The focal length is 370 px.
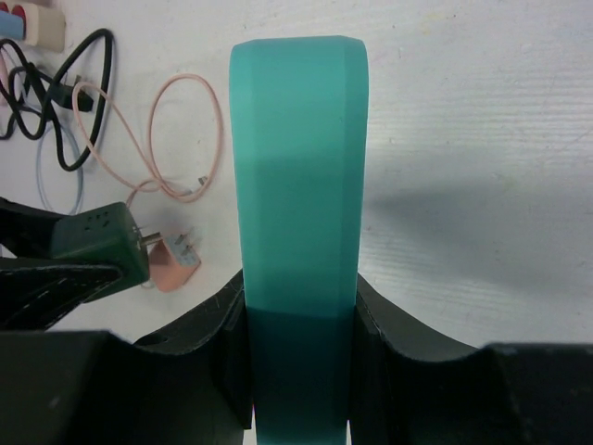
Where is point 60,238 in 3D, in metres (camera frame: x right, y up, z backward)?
(-0.188, -0.008, -0.279)

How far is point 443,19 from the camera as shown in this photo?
20.4 cm

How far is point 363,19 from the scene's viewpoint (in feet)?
0.753

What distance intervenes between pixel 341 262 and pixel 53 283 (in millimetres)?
248

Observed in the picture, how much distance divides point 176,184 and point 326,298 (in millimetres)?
293

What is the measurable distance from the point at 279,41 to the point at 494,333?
20.0 cm

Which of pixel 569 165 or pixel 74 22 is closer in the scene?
pixel 569 165

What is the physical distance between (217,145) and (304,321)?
24.9 centimetres

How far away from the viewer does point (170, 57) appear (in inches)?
13.20

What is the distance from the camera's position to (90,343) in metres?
0.036

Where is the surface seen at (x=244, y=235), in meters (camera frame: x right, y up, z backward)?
(-0.015, -0.002, -0.091)

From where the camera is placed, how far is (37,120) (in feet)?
1.661

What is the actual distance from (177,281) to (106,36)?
0.883 ft

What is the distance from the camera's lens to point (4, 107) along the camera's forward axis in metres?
0.569

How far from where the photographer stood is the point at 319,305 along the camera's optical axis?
0.097 metres

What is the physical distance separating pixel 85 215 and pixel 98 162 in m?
0.161

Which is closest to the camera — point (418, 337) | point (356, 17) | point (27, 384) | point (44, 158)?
point (27, 384)

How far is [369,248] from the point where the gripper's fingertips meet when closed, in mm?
107

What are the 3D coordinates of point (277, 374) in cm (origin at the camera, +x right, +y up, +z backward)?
(-0.8, -4.2, -10.5)

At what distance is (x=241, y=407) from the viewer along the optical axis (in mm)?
99

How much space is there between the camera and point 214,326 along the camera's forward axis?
3.27 inches

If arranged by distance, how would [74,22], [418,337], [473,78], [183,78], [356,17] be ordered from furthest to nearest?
[74,22] → [183,78] → [356,17] → [473,78] → [418,337]

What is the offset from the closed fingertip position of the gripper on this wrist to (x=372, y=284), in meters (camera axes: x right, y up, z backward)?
(0.048, -0.020, -0.098)

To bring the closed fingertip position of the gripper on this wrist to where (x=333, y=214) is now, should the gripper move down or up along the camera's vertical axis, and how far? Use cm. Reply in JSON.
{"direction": "up", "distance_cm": 2.1}

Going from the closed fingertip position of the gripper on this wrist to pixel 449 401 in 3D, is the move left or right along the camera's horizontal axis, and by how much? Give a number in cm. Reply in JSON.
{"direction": "right", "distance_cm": 1.9}

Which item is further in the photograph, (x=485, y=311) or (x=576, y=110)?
(x=485, y=311)
